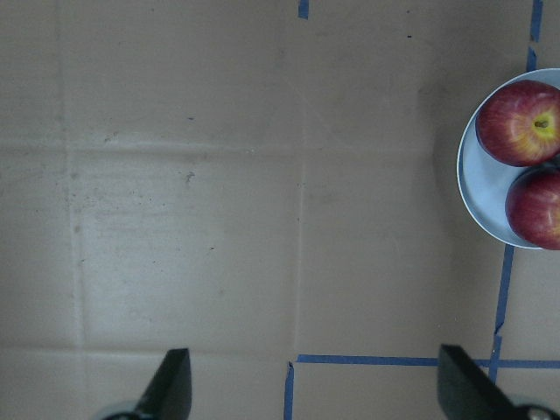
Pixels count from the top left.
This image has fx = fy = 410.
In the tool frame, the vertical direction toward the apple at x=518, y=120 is up.
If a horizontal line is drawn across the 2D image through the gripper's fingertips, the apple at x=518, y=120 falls above it.
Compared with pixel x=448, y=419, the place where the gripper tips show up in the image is higher.
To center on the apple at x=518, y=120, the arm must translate right.
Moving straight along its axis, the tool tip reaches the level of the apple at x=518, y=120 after 0.21 m.
